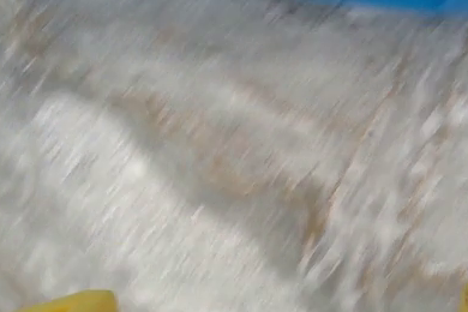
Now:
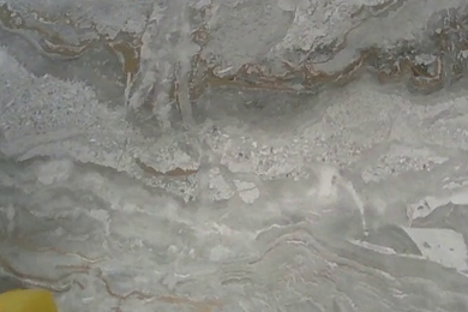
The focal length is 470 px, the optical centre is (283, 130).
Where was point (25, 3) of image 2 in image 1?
[182, 100]
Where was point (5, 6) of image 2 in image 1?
[153, 97]
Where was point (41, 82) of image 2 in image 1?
[194, 215]
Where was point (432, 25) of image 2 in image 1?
out of view
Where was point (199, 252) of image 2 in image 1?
out of view
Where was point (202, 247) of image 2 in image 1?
out of view
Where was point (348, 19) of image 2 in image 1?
out of view
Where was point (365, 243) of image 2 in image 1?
out of view
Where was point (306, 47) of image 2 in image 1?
out of view
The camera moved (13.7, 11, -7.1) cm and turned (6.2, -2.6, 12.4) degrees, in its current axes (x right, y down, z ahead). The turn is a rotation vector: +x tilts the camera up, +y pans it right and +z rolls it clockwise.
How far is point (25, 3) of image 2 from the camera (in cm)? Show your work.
Same point in image 1: (182, 100)
Lens distortion: small
With the camera's turn undone = (182, 100) rotated by (-6.2, 2.6, -12.4) degrees = (205, 171)
Shift in x = 205 - 25 = 180 px
Pixels from centre = 205 - 283 = -78 px
Depth = (focal length * move right - pixels from centre * move ahead) / shift = (470 * 13.7 - (-78) * (-7.1)) / 180 = (6439 - 553.8) / 180 = 5885.2 / 180 = 32.7 cm
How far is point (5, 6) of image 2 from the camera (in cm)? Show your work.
Same point in image 1: (153, 97)
Lens distortion: small
With the camera's turn undone = (153, 97) rotated by (-6.2, 2.6, -12.4) degrees = (177, 174)
Shift in x = 177 - 5 = 172 px
Pixels from centre = 177 - 283 = -106 px
Depth = (focal length * move right - pixels from centre * move ahead) / shift = (470 * 13.7 - (-106) * (-7.1)) / 172 = (6439 - 752.6) / 172 = 5686.4 / 172 = 33.1 cm
